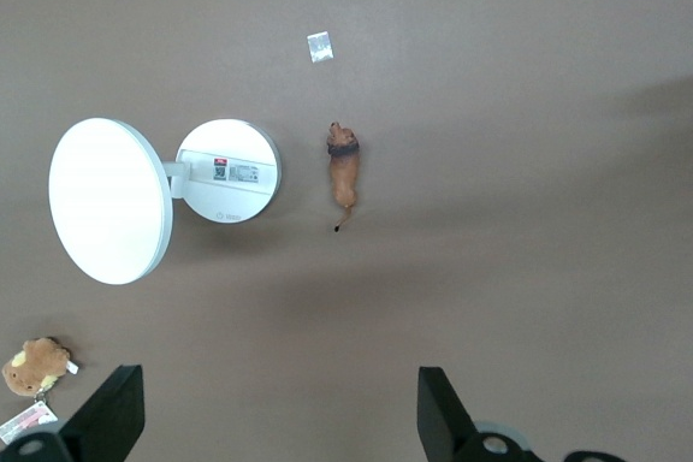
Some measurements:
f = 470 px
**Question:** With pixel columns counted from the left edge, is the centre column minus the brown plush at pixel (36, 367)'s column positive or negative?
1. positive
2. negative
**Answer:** 1

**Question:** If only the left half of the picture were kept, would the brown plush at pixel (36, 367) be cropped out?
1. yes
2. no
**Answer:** 2

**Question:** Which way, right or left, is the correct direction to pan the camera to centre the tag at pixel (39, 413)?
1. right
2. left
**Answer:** 2

